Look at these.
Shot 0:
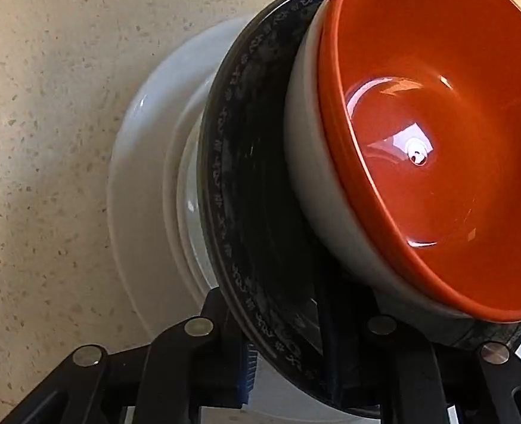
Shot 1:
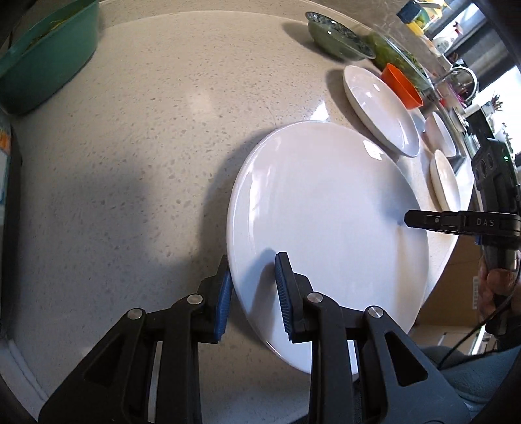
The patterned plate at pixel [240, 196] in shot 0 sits 0.09 m from the camera.
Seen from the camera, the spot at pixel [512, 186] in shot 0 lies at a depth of 0.11 m.
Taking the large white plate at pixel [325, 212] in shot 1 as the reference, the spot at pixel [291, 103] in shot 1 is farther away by 0.04 m.
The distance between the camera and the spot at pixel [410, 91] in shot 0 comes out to 0.12 m.
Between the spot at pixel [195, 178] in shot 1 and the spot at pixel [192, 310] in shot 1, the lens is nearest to the spot at pixel [192, 310] in shot 1.
